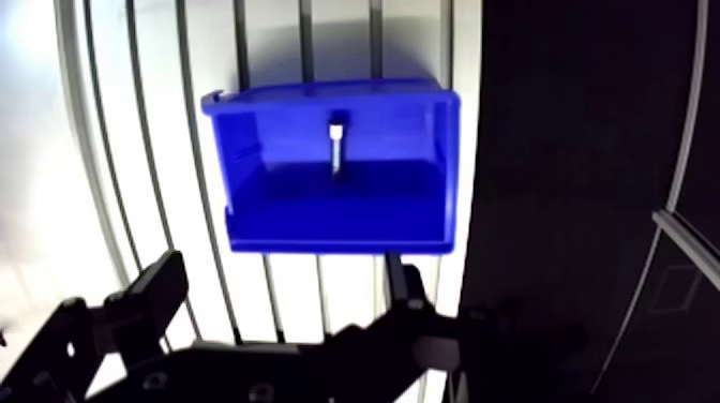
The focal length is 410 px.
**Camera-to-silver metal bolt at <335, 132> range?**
28.9 cm

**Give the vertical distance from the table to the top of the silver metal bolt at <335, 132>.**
2.0 cm

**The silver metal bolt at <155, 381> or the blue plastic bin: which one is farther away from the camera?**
The blue plastic bin

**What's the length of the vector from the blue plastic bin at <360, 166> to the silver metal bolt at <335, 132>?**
3.6 cm

